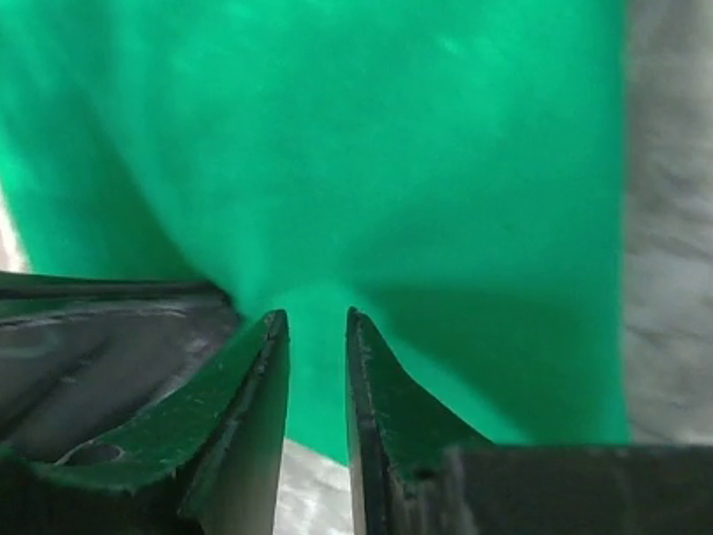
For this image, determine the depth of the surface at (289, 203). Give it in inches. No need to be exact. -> 6 inches.
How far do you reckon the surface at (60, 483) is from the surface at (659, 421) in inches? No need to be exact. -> 5 inches.
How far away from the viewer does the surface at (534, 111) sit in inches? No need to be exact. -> 5 inches.
